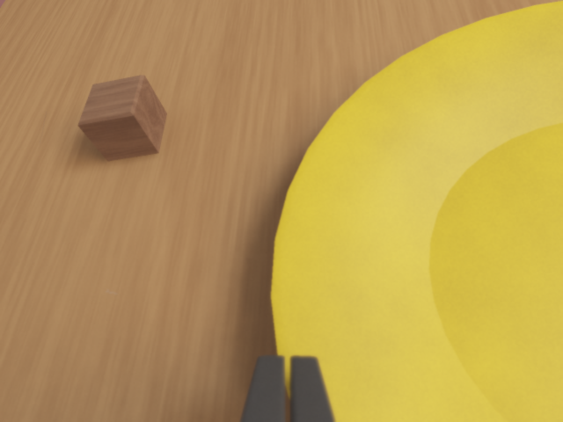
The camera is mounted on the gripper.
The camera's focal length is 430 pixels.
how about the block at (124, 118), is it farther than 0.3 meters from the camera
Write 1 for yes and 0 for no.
0
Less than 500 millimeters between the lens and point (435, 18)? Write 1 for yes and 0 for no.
1
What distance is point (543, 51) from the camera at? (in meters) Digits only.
0.156
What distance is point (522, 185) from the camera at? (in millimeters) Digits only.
140
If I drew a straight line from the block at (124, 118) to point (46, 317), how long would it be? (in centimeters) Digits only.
8.0
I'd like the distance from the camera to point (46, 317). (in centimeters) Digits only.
15.6
